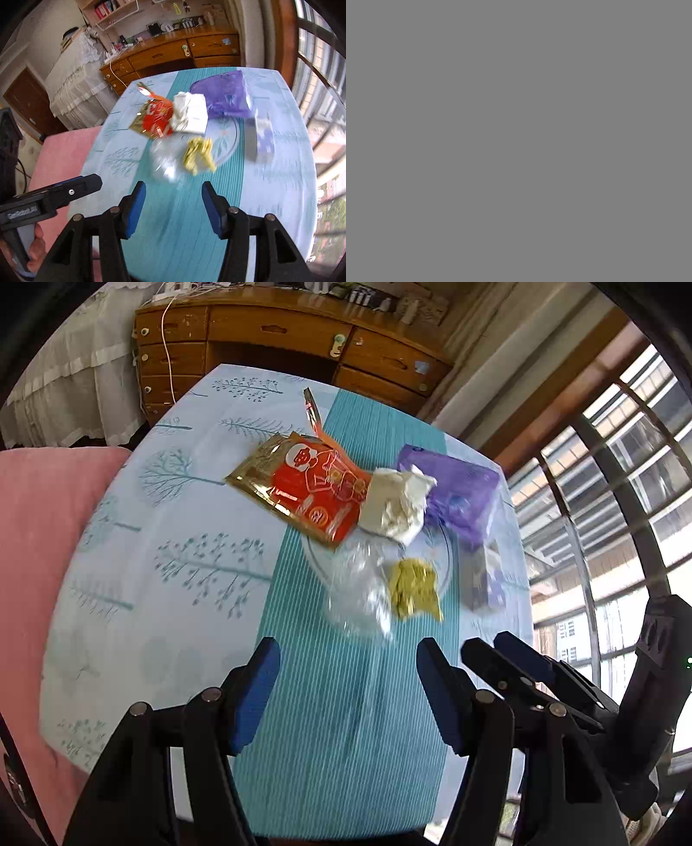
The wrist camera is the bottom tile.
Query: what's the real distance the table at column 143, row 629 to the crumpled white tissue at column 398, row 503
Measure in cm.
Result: My estimate is 27.1 centimeters.
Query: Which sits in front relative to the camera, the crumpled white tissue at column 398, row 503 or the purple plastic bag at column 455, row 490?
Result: The crumpled white tissue is the nearer one.
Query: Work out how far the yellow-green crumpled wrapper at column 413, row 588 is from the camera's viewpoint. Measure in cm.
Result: About 25.5 centimeters from the camera.
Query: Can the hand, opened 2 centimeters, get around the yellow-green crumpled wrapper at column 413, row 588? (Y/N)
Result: N
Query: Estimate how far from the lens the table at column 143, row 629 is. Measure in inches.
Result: Somewhere near 7.5 inches.
